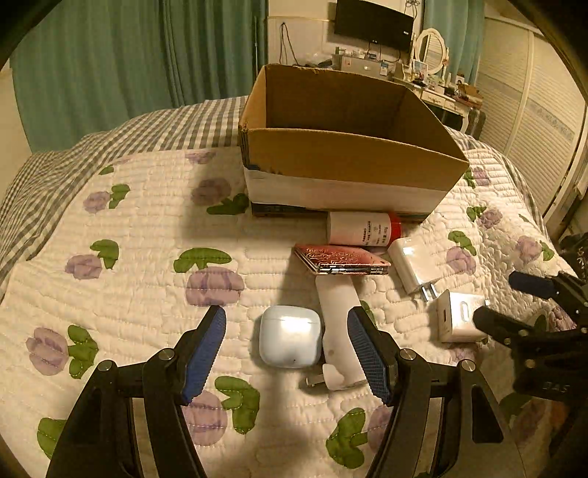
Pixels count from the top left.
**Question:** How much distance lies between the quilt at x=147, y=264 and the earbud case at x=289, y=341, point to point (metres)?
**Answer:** 0.151 meters

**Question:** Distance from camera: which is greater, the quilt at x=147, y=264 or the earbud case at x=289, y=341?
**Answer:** the quilt

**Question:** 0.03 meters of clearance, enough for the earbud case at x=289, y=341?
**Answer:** no

